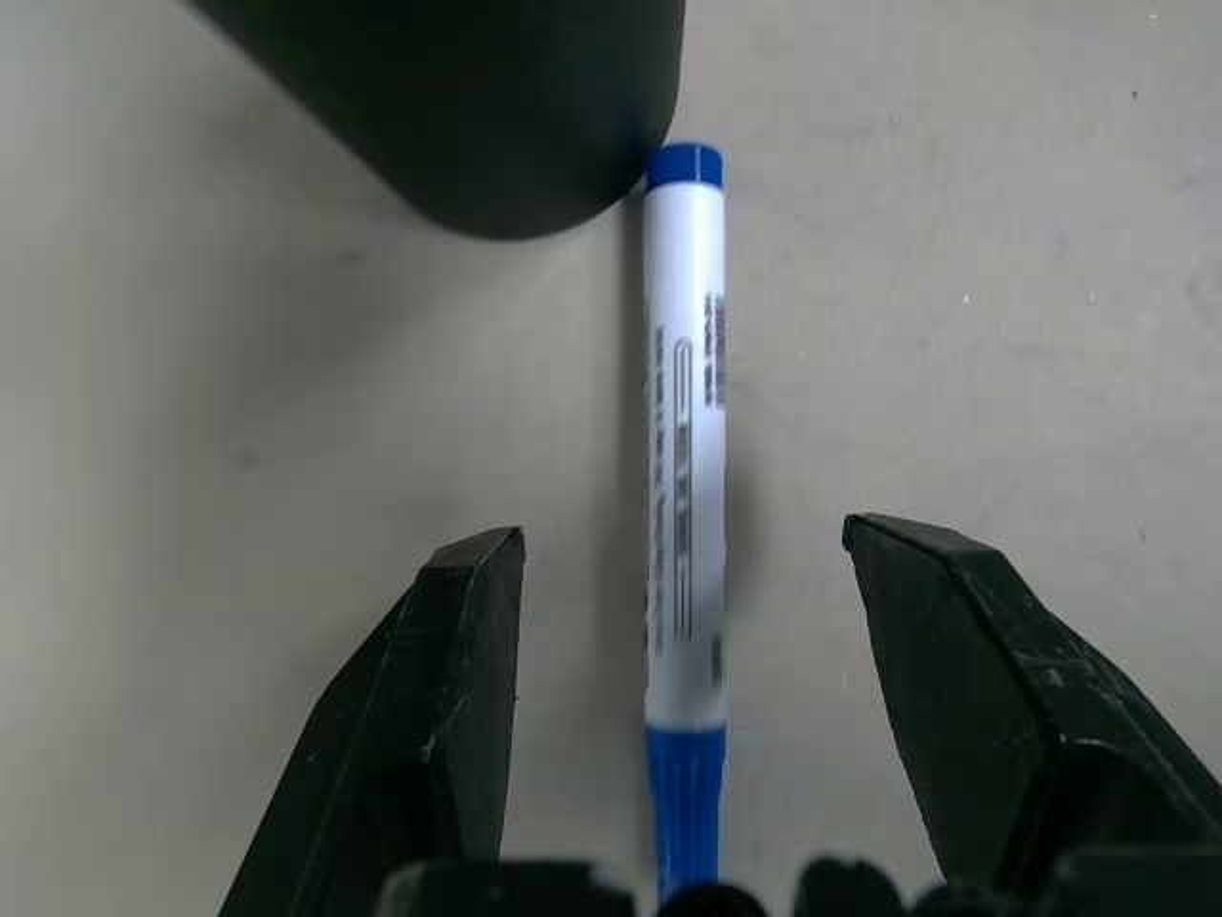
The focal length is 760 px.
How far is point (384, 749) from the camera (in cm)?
6.3
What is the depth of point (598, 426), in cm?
13.3
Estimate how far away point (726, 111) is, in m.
0.14
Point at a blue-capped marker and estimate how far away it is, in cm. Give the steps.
Location: (684, 205)
Edge pixels: (647, 521), (721, 521)
Size in pixels = 721 − 647 = 74 px
True size ≈ 1.2 cm
Depth = focal length × true size / size in pixels = 760 × 1.2 / 74 = 12.3 cm
